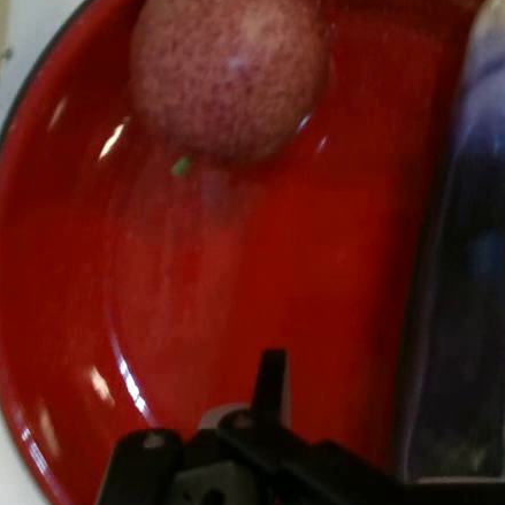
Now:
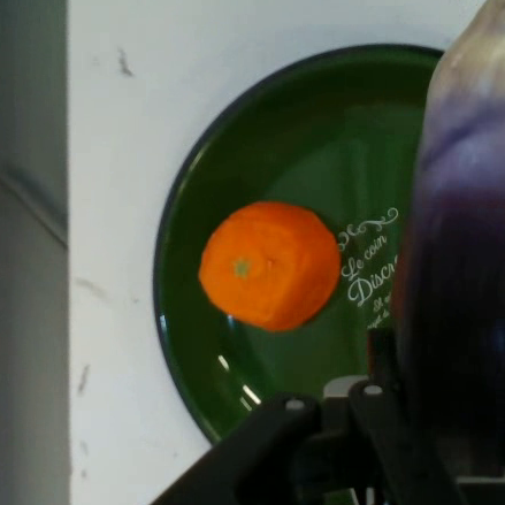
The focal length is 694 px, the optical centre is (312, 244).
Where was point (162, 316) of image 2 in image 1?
out of view
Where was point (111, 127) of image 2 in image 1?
out of view
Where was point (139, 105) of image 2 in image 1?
out of view
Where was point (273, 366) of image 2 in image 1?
out of view
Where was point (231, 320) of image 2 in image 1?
out of view
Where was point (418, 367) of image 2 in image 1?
moved
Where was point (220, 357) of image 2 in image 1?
out of view
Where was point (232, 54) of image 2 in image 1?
out of view
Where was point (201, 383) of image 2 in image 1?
out of view
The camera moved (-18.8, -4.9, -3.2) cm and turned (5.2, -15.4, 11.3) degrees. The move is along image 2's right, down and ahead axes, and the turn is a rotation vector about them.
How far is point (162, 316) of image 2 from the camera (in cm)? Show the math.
Same point in image 1: out of view, so can't triangulate
Depth ≈ 36.6 cm
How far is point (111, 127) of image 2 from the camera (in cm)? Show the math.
Same point in image 1: out of view, so can't triangulate
Depth ≈ 41.5 cm
